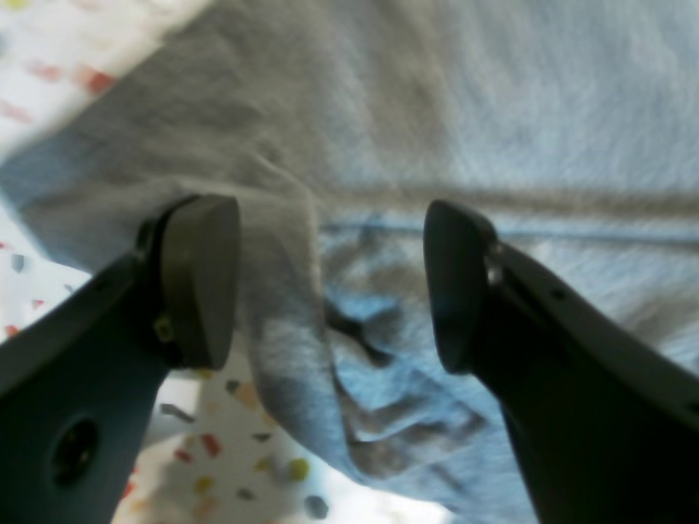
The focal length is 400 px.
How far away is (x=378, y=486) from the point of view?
0.20 m

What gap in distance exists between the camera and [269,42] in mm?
177

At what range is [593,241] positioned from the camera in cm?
18.1

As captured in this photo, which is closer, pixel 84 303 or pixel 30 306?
pixel 84 303

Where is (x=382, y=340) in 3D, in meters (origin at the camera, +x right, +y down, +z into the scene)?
(0.014, 0.033, 0.168)

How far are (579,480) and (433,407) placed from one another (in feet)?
0.43

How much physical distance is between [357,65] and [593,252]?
13.2 cm

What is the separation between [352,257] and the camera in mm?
166

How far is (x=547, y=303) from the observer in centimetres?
7.1

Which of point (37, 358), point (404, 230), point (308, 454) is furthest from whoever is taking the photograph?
point (308, 454)

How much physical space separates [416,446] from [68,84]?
0.25m

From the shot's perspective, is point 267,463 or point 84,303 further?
point 267,463

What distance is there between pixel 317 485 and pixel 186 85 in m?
0.21

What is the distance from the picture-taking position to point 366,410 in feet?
0.60

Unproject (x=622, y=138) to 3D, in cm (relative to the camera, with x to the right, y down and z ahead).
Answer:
(11.5, -5.2, 17.4)

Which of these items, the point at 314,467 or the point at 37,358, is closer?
the point at 37,358

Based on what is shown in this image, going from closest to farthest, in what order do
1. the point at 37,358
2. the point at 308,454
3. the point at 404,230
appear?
the point at 37,358 → the point at 404,230 → the point at 308,454

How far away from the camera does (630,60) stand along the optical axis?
0.552 feet

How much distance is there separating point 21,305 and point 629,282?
30.2 centimetres

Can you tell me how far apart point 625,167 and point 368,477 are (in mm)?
185

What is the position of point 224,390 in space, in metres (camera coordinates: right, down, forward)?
(-0.065, 0.066, 0.202)

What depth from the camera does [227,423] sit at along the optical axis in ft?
0.67

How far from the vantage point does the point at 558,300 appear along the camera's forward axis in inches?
2.86
